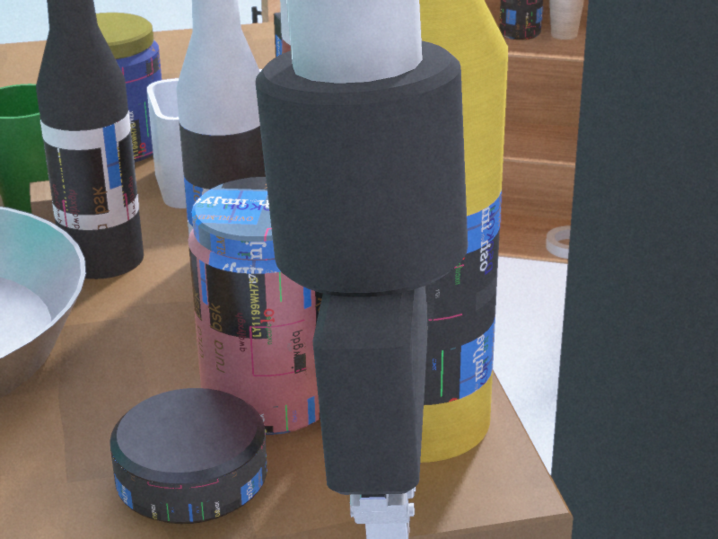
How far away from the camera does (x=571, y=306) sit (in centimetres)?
165.9

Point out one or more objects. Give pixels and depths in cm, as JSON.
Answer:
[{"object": "jar", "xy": [251, 309], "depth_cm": 71.1}]

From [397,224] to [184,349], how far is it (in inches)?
17.72

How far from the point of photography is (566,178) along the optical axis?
2960mm

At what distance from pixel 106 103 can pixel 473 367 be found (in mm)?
321

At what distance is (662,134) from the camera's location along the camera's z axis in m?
1.323

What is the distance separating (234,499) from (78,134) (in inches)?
11.86

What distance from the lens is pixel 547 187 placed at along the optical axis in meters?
2.983

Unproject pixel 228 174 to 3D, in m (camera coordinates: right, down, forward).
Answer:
(-0.088, -0.064, 0.871)

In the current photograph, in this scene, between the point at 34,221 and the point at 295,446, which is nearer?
the point at 295,446

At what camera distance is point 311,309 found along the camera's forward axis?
2.374 ft

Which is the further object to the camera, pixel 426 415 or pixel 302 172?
pixel 426 415

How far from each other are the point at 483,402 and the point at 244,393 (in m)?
0.137

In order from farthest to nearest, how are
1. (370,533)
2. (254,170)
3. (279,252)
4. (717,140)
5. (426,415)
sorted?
(717,140) > (254,170) > (426,415) > (370,533) > (279,252)

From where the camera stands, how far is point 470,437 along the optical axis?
0.743m

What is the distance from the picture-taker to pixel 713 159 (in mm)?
1218

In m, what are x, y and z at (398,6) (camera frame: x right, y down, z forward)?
(0.012, -0.082, 0.401)

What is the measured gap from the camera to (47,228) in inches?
35.41
